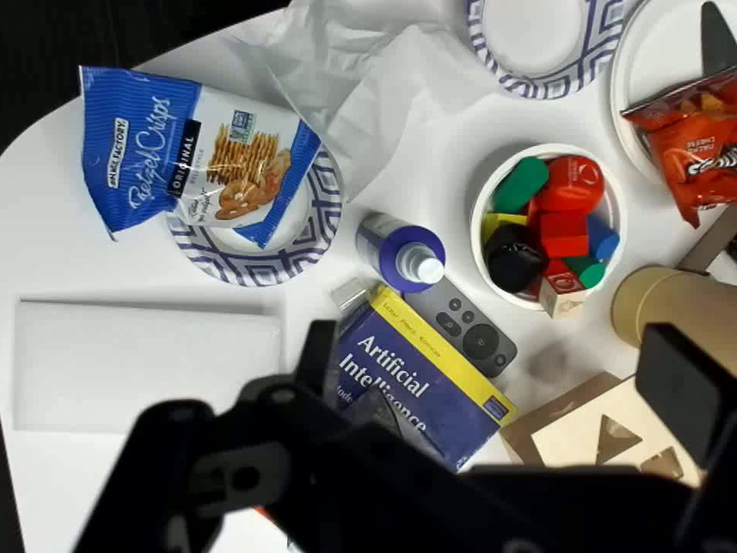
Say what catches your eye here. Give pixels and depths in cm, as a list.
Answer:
- bottle (722,319): 46.5 cm

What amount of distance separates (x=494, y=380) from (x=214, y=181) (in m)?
0.351

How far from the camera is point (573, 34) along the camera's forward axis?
54.3 cm

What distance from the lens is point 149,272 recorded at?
52.4 cm

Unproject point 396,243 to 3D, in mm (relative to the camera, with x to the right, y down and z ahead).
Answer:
(21, -24, 411)

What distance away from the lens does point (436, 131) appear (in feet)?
1.786

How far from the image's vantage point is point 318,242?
1.702 ft

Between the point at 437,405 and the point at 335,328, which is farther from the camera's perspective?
the point at 437,405

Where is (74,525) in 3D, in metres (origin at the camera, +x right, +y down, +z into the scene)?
(-0.288, 0.244, 0.558)

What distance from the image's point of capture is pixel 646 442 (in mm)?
487

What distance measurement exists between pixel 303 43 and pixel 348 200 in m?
0.142

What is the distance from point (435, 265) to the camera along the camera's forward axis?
390 mm

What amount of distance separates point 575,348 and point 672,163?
0.694 feet

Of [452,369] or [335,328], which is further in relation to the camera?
[452,369]

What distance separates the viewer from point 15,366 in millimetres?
510

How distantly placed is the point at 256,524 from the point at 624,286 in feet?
1.521

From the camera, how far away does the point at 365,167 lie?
48.6cm

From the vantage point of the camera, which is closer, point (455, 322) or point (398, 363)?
point (398, 363)
